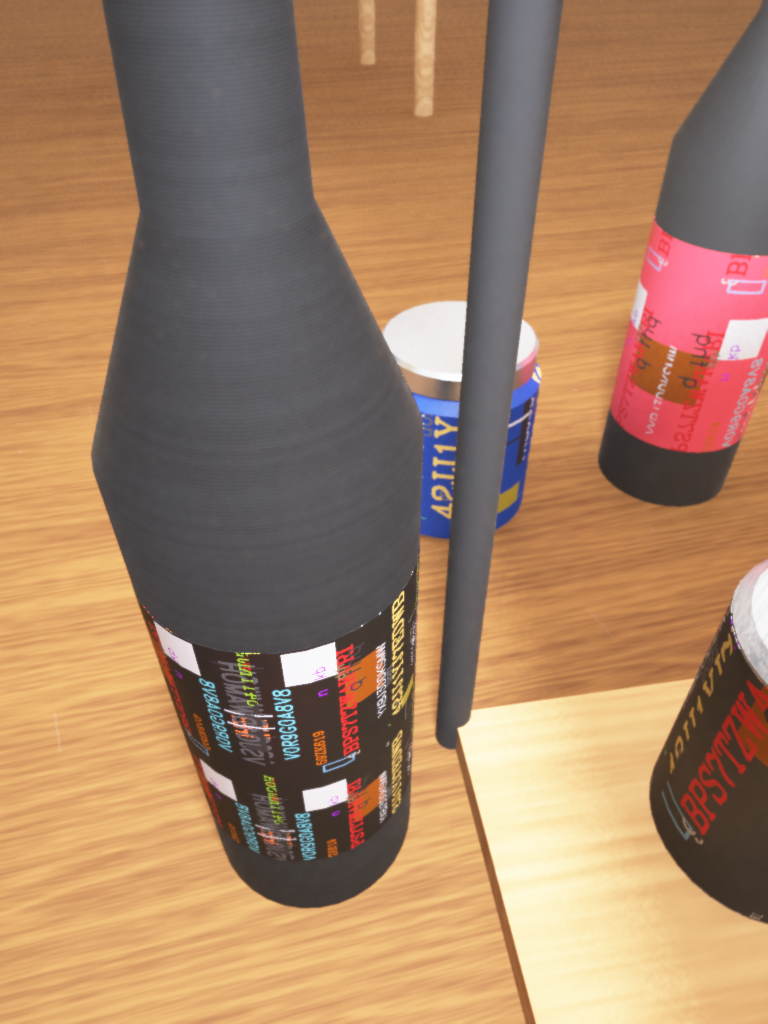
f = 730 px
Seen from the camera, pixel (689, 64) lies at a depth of 134.1 cm.
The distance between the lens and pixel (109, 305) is 62.9 cm.
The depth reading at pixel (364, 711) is 19.5 cm.
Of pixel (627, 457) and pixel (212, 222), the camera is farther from pixel (627, 457).
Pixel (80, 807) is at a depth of 29.5 cm.
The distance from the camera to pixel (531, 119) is 15.1 cm.
